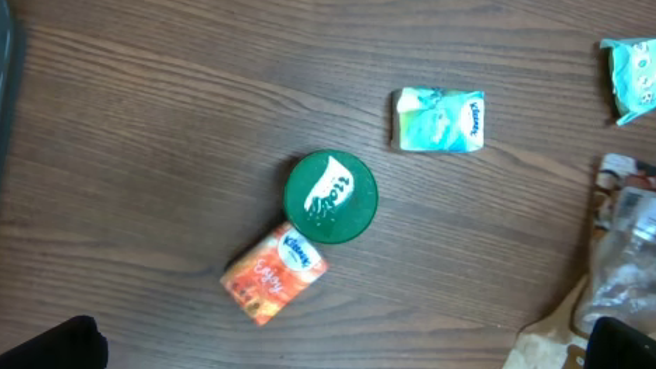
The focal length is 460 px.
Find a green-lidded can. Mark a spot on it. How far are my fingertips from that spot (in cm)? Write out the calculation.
Where the fingertips would meet: pixel (320, 343), depth ≈ 9.5 cm
Green-lidded can: pixel (331, 197), depth ≈ 30.7 cm
Ahead = object depth − fingertip depth = 30.7 − 9.5 = 21.2 cm
Right of the fingertips ≈ 0.5 cm
Down from the fingertips ≈ -2.4 cm
Straight-line distance = √(ahead² + right² + down²) = √(21.2² + 0.5² + (-2.4)²) = 21.3 cm
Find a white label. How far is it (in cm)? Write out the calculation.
Position in the image: (297, 251)
Edge pixels: (282, 238), (310, 266)
Span in the image = √((310 − 282)² + (266 − 238)²) = 40 px
Physical span ≈ 3.3 cm
Depth = focal length × physical span ÷ span in the image = 460 × 3.3 ÷ 40 = 38.0 cm
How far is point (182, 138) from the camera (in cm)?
38.0
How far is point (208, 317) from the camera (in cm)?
38.6
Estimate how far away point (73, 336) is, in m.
0.087
